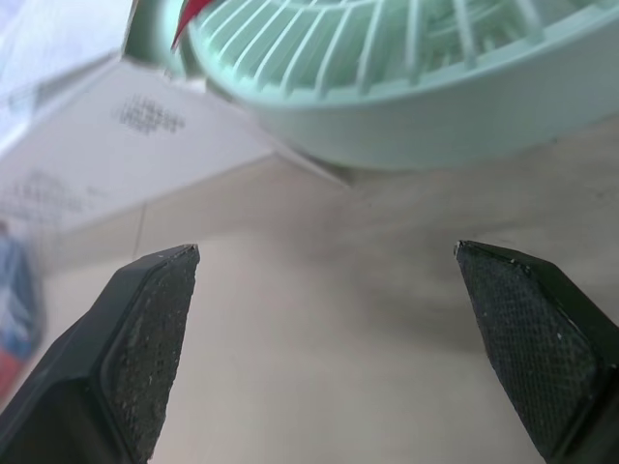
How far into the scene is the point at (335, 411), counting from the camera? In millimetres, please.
137 millimetres
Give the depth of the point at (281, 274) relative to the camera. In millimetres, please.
172 millimetres
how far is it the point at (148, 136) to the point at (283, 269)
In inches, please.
4 inches
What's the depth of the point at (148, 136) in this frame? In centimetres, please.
20 centimetres
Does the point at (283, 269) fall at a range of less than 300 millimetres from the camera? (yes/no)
yes
